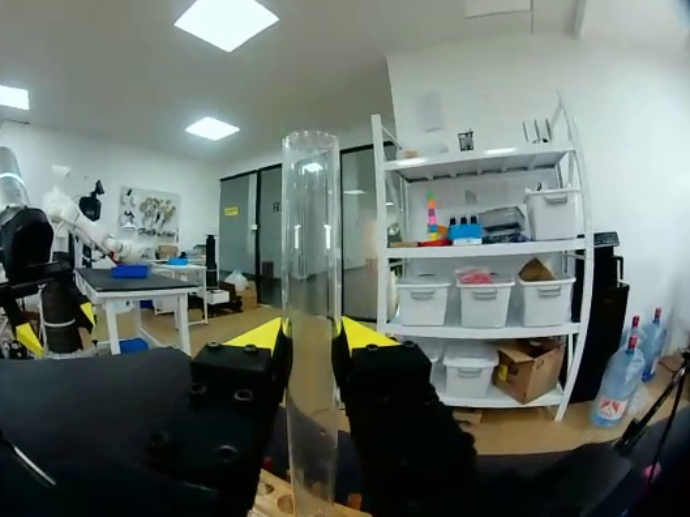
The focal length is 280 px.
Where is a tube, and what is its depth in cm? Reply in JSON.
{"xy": [307, 327], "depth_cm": 9.0}
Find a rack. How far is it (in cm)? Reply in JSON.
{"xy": [498, 167], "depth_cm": 141.3}
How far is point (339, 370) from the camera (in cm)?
8.6
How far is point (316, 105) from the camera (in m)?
3.144
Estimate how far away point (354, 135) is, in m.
3.590
